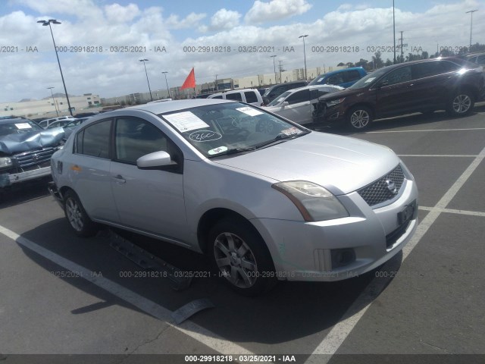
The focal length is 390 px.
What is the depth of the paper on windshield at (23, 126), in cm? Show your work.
Edges: (15, 126), (30, 125)
Actual span ~ 34.2 cm
Span in pixels = sqrt((30 - 15)**2 + (126 - 125)**2) = 15 px
Depth = focal length * actual span / span in pixels = 390 * 34.2 / 15 = 889.2 cm
